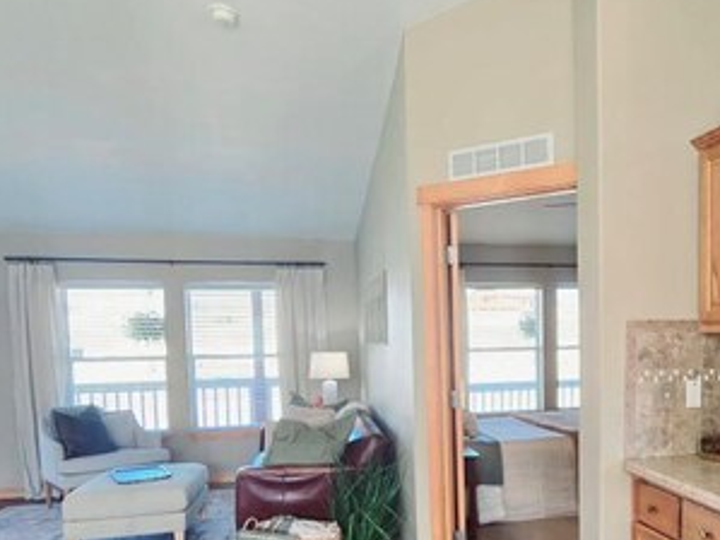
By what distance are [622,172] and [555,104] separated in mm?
569

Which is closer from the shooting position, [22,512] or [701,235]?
[701,235]

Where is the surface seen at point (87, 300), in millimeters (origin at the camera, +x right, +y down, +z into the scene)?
(-2578, 384, 7058)

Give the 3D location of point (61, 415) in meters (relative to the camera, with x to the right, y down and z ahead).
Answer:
(-2.51, 1.33, 6.10)

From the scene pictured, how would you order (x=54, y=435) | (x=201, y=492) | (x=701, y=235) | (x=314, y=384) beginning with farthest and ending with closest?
(x=314, y=384)
(x=54, y=435)
(x=201, y=492)
(x=701, y=235)

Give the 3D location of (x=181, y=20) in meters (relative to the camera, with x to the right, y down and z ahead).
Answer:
(-0.89, -1.30, 4.02)

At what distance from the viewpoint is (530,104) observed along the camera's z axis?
3045 millimetres

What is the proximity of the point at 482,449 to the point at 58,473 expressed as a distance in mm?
3695

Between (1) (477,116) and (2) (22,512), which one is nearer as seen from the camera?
(1) (477,116)

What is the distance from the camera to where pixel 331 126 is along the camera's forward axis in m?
5.00

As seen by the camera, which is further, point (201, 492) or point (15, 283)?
point (15, 283)

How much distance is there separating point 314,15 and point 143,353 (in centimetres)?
437

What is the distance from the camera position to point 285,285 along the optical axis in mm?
7059

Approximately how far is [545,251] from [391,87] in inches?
153

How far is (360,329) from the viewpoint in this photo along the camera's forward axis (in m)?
7.05

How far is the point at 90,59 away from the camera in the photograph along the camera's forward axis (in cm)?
443

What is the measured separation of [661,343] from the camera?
2444 millimetres

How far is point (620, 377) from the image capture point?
2.41 meters

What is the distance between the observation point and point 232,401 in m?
7.09

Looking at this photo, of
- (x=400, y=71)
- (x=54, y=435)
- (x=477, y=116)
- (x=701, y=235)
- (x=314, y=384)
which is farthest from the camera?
(x=314, y=384)

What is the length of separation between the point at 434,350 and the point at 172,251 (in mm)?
4371

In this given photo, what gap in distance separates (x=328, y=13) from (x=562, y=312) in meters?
4.94

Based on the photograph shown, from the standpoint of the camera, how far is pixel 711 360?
2.45 metres
